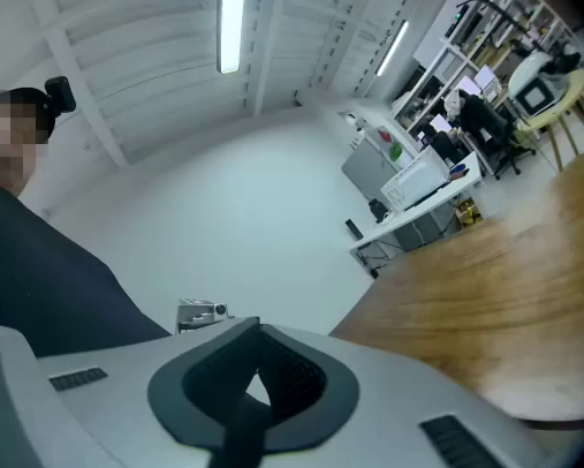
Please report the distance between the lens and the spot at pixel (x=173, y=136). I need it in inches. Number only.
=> 63
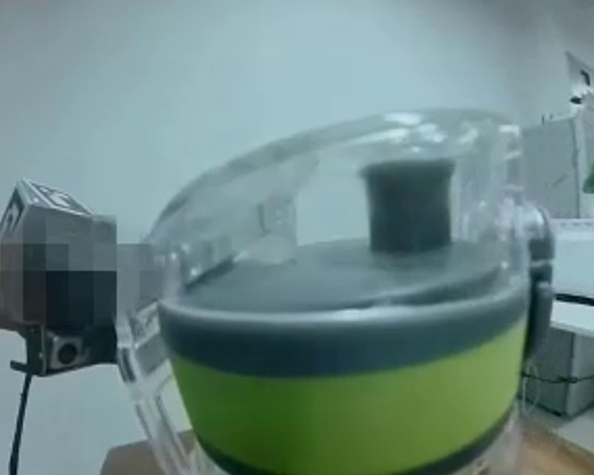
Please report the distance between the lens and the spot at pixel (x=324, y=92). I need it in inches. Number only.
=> 53
